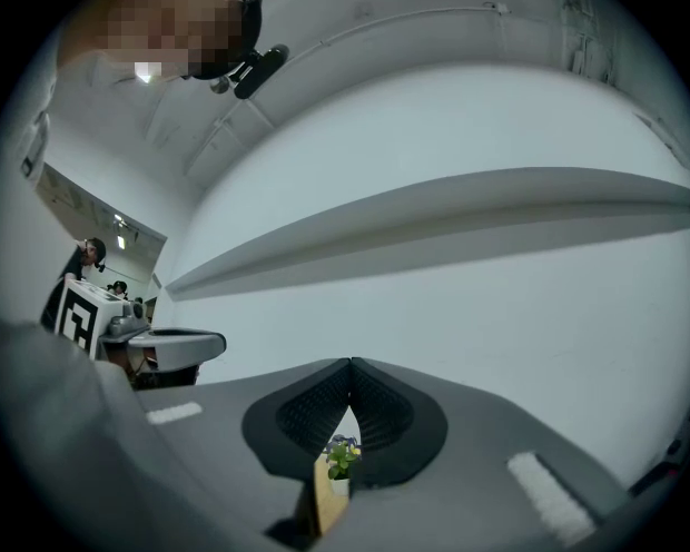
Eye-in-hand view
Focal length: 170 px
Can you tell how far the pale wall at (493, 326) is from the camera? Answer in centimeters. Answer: 31.1 cm
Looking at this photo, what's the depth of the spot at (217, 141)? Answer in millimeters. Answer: 1438 mm
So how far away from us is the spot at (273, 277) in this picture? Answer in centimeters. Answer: 70.6 cm
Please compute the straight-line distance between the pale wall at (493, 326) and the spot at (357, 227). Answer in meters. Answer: 0.468 m
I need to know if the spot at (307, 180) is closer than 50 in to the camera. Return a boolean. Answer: true
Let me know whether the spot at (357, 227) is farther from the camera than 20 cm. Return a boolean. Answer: true
